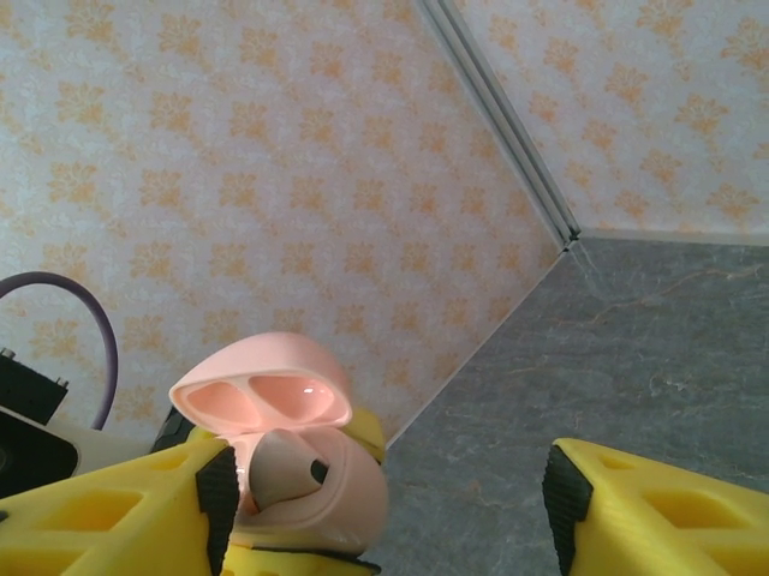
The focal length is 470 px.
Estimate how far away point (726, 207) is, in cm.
59.5
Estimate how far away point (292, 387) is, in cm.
10.1
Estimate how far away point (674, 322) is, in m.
0.542
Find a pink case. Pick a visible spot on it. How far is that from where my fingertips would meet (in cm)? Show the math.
Where the fingertips would meet: at (391, 460), depth ≈ 9.3 cm
Pink case: at (273, 381), depth ≈ 10.2 cm
Ahead = object depth − fingertip depth = 10.2 − 9.3 = 0.9 cm
Right of the fingertips ≈ -2.5 cm
Down from the fingertips ≈ -1.4 cm
Straight-line distance = √(ahead² + right² + down²) = √(0.9² + (-2.5)² + (-1.4)²) = 3.0 cm
